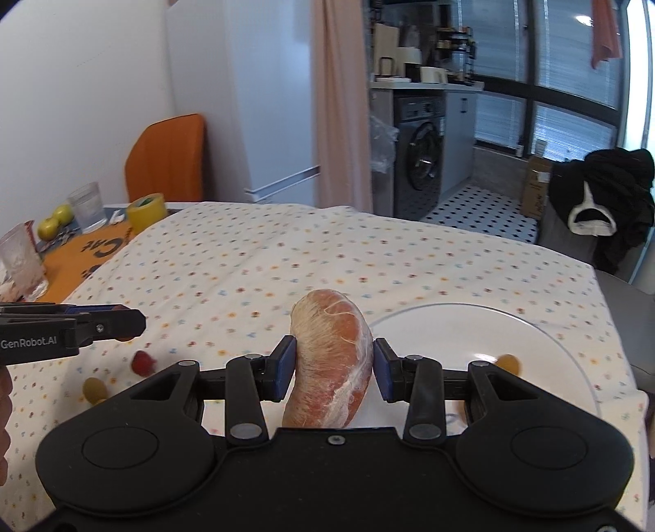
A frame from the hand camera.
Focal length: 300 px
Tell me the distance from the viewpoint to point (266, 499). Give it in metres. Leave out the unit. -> 0.038
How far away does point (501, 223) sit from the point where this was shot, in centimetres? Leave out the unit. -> 189.2
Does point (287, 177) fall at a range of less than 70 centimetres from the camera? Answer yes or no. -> No.
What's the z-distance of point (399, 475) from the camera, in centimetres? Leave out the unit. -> 4.4
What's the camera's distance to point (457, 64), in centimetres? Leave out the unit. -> 202.1
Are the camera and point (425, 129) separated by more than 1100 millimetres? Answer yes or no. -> Yes.
